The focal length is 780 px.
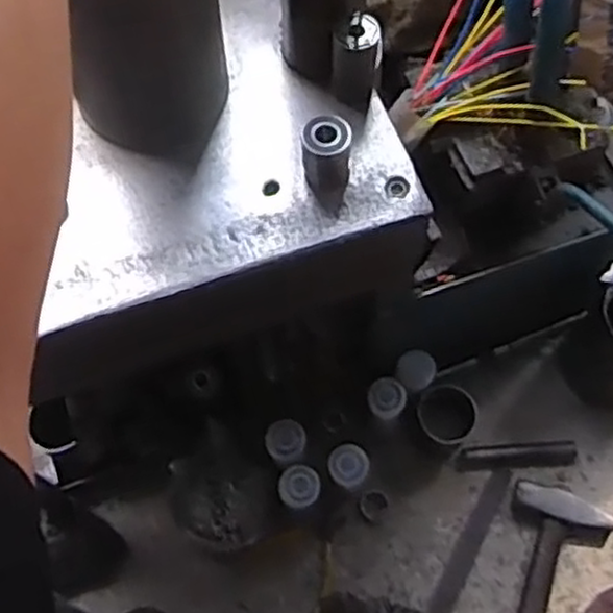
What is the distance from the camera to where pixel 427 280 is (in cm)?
79.7

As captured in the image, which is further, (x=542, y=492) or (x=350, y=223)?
(x=542, y=492)

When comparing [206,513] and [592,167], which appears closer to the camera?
[592,167]

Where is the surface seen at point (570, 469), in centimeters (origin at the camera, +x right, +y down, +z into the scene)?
(32.5, 19.8, 97.2)

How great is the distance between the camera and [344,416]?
98.1cm

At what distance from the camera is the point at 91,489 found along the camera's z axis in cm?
93.7

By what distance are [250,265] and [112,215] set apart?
12.3 centimetres

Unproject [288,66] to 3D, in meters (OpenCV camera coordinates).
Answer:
(-0.016, -0.215, 0.676)

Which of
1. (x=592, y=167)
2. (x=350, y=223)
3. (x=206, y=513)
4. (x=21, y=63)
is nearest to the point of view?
(x=21, y=63)

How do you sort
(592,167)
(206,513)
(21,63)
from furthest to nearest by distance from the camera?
(206,513), (592,167), (21,63)

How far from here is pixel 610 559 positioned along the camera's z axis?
93.9 centimetres

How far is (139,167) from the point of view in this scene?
64.2 centimetres

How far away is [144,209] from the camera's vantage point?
2.054ft

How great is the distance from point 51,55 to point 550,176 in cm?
56.2

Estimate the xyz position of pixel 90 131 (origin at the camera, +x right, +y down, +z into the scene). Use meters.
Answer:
(-0.183, -0.148, 0.647)

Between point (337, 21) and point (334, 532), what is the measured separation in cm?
59.5

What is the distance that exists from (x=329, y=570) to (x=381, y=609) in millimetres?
71

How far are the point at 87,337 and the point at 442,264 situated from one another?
1.335ft

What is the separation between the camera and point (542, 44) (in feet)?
2.117

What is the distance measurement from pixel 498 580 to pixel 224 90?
0.642 meters

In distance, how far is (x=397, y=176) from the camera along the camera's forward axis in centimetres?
63.6

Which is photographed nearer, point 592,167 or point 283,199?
point 283,199

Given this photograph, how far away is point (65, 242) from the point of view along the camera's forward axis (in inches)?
24.18
